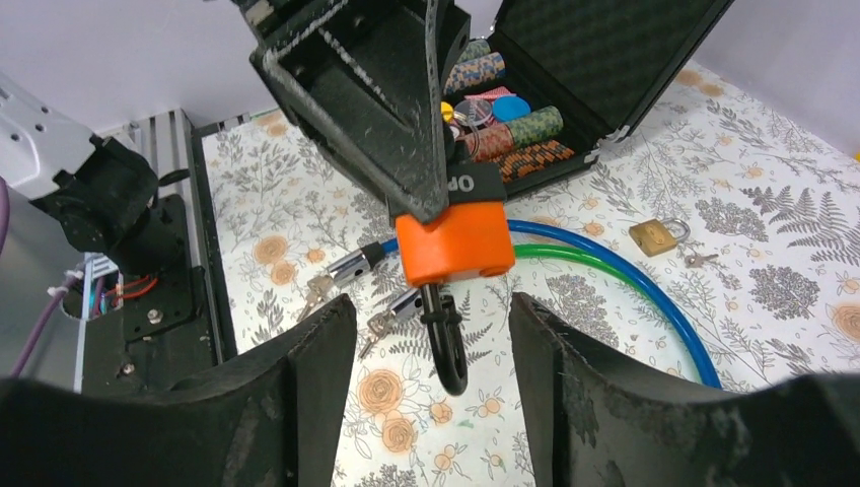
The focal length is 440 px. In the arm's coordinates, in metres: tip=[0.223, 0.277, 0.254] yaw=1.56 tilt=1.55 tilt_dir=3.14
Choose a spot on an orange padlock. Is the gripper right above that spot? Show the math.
Orange padlock: pixel (452, 242)
Going straight down, the gripper lands at: (435, 321)
Gap right in the image: about 0.008 m
Gap up in the image: about 0.021 m
Image right, in the arm's axes = (cos(yaw), sin(yaw)) = (cos(1.56), sin(1.56)) = (0.011, 1.000)
Image up, in the arm's axes = (-sin(yaw), cos(yaw)) = (-1.000, 0.011)
Move = gap right * image right + gap up * image up = 0.008 * (0.011, 1.000) + 0.021 * (-1.000, 0.011) = (-0.021, 0.008) m
Goal = tip + move = (0.223, 0.277) + (-0.021, 0.008) = (0.202, 0.285) m
Distance to move = sqrt((-0.021)^2 + 0.008^2) = 0.022 m
Lined up (within 0.02 m)? 0.022 >= 0.02, so no
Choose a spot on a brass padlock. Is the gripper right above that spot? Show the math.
Brass padlock: pixel (653, 236)
Going straight down, the gripper lands at: (435, 321)
Gap right in the image: about 0.202 m
Gap up in the image: about 0.210 m
Image right, in the arm's axes = (cos(yaw), sin(yaw)) = (cos(1.56), sin(1.56)) = (0.011, 1.000)
Image up, in the arm's axes = (-sin(yaw), cos(yaw)) = (-1.000, 0.011)
Move = gap right * image right + gap up * image up = 0.202 * (0.011, 1.000) + 0.210 * (-1.000, 0.011) = (-0.208, 0.204) m
Goal = tip + move = (0.223, 0.277) + (-0.208, 0.204) = (0.015, 0.481) m
Distance to move = sqrt((-0.208)^2 + 0.204^2) = 0.291 m
Lined up (within 0.02 m)? 0.291 >= 0.02, so no
